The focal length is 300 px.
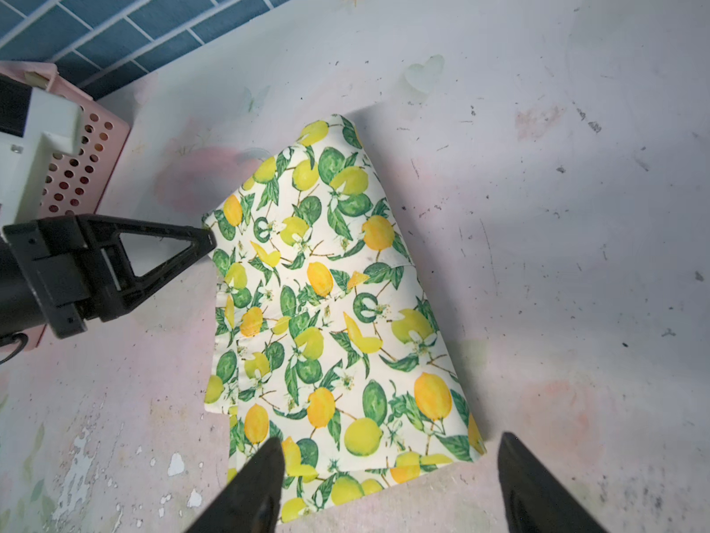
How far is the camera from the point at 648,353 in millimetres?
143

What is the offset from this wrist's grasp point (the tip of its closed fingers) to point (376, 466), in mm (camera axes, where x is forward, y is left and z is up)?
(77, -4, -54)

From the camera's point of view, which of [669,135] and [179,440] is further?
[179,440]

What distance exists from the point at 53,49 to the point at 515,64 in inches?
25.01

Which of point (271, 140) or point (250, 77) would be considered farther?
point (250, 77)

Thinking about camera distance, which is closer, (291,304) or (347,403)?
(347,403)

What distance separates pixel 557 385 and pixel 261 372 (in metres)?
0.199

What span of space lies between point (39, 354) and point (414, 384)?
51.9 centimetres

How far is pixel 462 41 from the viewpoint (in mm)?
243

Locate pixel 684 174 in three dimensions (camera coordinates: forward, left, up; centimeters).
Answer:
(15.4, -18.8, 4.9)

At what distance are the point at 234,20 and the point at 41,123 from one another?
1.072 ft

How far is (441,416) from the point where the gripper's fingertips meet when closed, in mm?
76

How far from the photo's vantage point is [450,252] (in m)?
0.206

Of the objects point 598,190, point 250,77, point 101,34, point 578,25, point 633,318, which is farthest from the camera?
point 101,34

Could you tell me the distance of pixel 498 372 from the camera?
17.5 cm

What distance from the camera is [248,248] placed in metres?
0.254

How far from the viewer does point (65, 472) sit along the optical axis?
35.2cm

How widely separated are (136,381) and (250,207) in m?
0.223

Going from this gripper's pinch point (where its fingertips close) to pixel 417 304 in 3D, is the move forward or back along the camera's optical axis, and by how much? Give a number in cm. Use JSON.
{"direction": "forward", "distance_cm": 8.8}

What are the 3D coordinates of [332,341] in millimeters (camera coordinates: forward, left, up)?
(202, 14, -48)

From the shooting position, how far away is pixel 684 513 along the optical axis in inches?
4.85

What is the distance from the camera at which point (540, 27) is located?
8.43 inches

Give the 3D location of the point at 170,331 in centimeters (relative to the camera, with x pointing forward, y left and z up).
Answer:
(32.5, 18.5, -6.3)

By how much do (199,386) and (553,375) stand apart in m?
0.290

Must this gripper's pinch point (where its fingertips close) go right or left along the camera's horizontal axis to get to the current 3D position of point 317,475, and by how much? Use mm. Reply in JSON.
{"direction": "left", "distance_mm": 32}

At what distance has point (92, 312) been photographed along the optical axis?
0.215m

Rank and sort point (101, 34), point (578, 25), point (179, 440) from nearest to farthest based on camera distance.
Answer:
1. point (578, 25)
2. point (179, 440)
3. point (101, 34)
